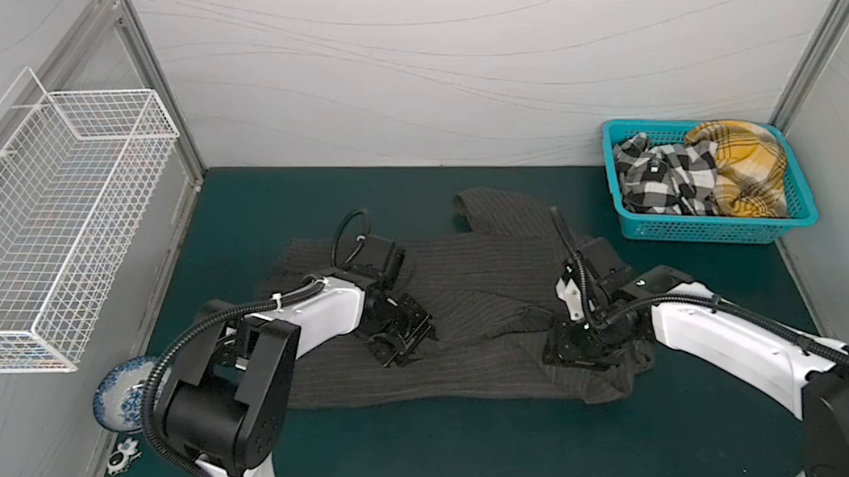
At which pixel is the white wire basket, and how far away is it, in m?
(29, 233), 0.720 m
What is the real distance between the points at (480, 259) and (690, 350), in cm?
51.6
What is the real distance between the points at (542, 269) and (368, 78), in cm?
47.9
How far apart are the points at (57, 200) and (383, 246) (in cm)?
41.9
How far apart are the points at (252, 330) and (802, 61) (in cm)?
106.1
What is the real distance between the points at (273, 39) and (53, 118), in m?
0.381
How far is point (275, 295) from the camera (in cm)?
56.1
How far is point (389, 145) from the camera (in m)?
1.222
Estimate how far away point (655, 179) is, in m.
1.096
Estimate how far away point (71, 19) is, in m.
0.887
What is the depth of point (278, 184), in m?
1.234
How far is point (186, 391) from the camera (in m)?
0.504
